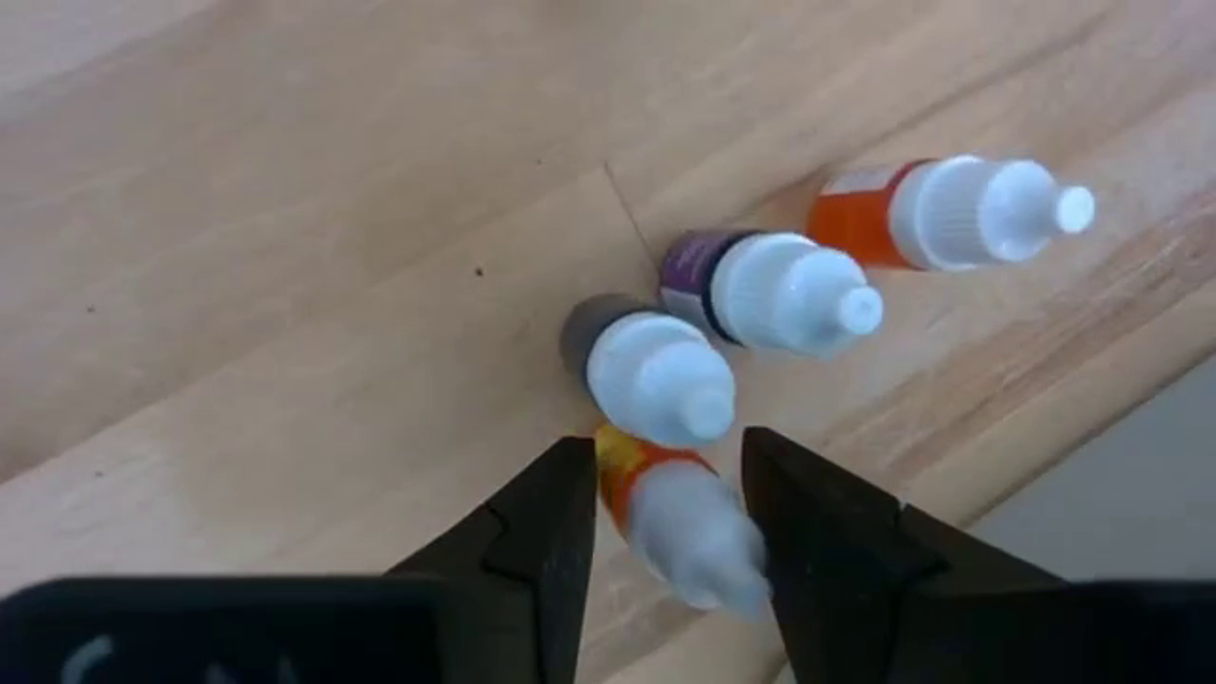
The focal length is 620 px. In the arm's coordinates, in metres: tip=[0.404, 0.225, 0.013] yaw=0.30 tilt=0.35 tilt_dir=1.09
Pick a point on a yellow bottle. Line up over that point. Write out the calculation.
Yellow bottle: at (677, 517)
Going straight down, the gripper lands at: (671, 449)
Gap right in the image ≈ -0.007 m
Gap up in the image ≈ -0.003 m
Image right, in the arm's axes = (cos(yaw), sin(yaw)) = (cos(0.30), sin(0.30)) = (0.955, 0.296)
Image up, in the arm's axes = (-sin(yaw), cos(yaw)) = (-0.296, 0.955)
Move = gap right * image right + gap up * image up = -0.007 * (0.955, 0.296) + (-0.003) * (-0.296, 0.955) = (-0.006, -0.005) m
Target = tip + move = (0.404, 0.225) + (-0.006, -0.005) = (0.398, 0.220) m
Length of the move = sqrt((-0.006)^2 + (-0.005)^2) = 0.008 m
Already lined up (within 0.02 m)? 0.008 < 0.02, so yes
